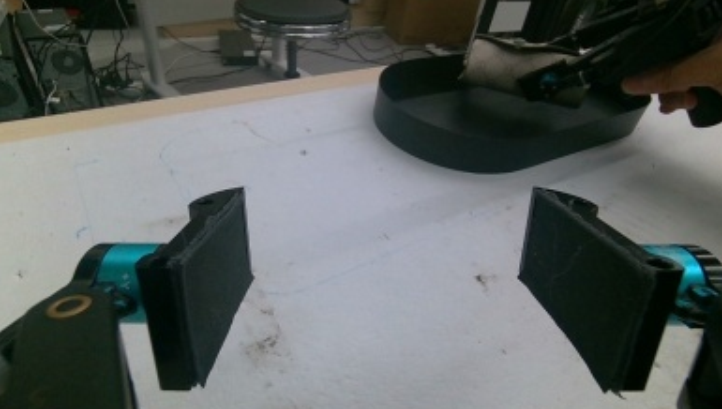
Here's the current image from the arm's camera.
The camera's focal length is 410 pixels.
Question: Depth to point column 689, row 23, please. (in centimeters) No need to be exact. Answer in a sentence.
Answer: From where the picture was taken, point column 689, row 23 is about 29 cm away.

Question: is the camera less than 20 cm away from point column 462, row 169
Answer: no

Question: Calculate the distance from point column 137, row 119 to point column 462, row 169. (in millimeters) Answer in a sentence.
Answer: The actual distance between point column 137, row 119 and point column 462, row 169 is close to 256 mm.

